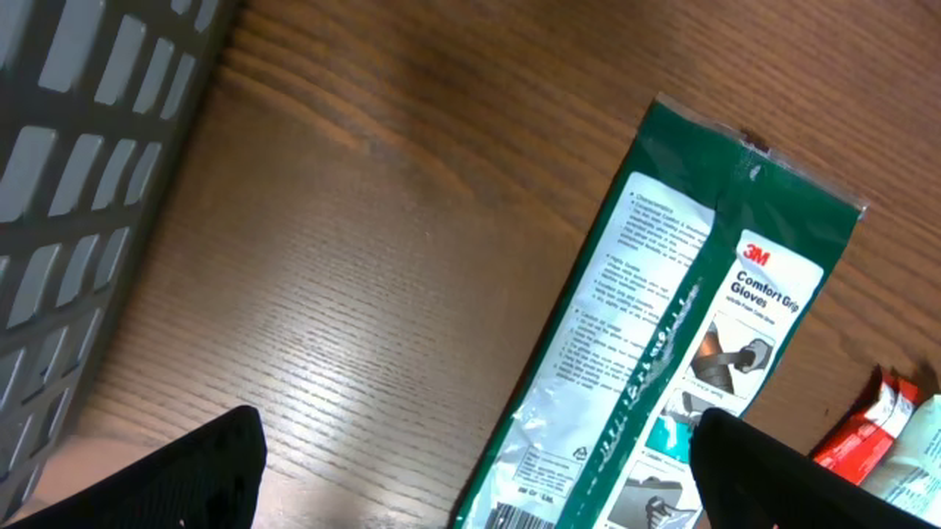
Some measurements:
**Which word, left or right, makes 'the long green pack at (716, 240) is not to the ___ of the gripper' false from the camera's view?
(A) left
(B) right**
(B)

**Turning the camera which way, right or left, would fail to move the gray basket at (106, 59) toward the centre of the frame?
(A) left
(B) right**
(B)

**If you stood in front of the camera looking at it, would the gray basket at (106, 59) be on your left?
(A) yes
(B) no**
(B)

